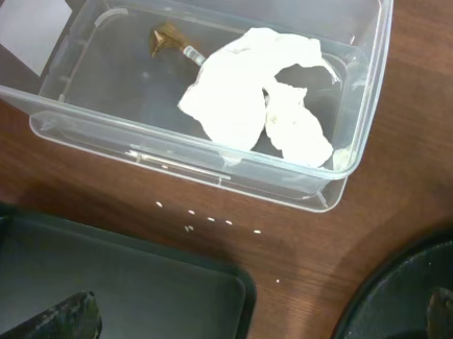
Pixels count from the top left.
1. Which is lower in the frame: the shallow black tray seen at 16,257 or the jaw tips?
In the frame, the jaw tips appear lower than the shallow black tray seen at 16,257.
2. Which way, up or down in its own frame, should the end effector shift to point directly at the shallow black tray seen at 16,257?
The gripper should go down.
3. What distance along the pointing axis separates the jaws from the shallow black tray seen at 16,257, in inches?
7.2 inches from the fingertips.
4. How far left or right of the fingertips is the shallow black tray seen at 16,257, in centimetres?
Should be 23.4 centimetres to the left.
